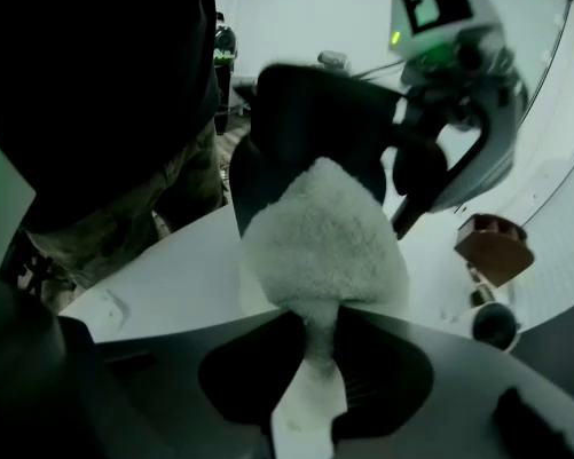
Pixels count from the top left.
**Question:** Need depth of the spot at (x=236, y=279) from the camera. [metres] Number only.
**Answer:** 0.228

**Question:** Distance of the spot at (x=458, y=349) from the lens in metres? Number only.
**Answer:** 0.032

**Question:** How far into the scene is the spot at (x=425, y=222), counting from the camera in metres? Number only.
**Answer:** 0.331

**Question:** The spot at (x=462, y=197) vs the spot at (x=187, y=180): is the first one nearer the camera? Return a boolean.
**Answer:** True

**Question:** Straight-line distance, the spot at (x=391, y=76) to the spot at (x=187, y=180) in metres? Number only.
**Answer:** 1.793

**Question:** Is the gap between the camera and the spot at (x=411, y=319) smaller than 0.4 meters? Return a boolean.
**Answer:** True

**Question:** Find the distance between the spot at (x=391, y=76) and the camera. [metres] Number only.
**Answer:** 1.021

